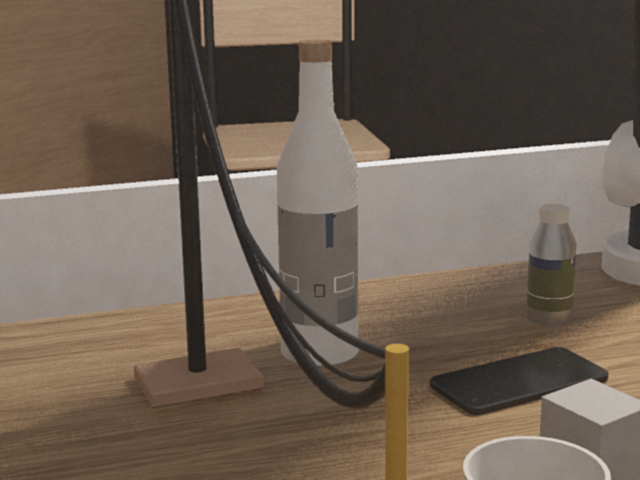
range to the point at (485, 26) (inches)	139.1
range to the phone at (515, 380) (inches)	39.8
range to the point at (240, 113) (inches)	164.4
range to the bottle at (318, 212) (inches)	40.3
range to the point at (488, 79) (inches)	140.8
